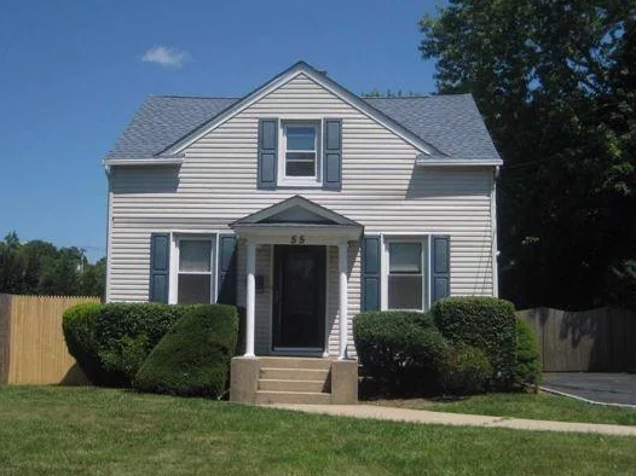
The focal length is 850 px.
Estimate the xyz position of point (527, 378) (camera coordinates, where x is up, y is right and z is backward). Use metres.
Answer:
(-2.48, 3.69, -14.89)

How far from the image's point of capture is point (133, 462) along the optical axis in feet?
27.6

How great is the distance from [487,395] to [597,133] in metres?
14.1

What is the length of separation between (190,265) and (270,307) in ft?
6.18

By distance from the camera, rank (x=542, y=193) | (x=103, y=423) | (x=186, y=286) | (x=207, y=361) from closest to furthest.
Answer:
(x=103, y=423) → (x=207, y=361) → (x=186, y=286) → (x=542, y=193)

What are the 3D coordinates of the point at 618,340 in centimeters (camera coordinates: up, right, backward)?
(-282, 830, -2345)

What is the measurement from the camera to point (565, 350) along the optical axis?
76.3 ft

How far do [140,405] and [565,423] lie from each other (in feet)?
19.8

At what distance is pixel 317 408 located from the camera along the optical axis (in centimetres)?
1319

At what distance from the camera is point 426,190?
17.4 meters

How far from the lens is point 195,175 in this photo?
1750 centimetres

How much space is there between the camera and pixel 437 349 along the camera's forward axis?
45.7 feet

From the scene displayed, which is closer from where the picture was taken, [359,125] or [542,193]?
[359,125]

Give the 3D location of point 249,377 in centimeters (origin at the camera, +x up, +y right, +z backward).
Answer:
(-235, -115, -1423)

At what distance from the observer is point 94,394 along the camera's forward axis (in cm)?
1384

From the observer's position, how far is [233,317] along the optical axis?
48.8 feet

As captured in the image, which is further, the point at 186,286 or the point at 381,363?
the point at 186,286

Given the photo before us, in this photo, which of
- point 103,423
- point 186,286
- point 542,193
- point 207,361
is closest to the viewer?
point 103,423

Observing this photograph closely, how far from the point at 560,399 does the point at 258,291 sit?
623 centimetres

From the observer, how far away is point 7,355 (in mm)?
16821

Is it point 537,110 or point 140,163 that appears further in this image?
point 537,110

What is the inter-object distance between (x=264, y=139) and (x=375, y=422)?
7983 mm

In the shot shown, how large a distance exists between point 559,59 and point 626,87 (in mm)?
2355
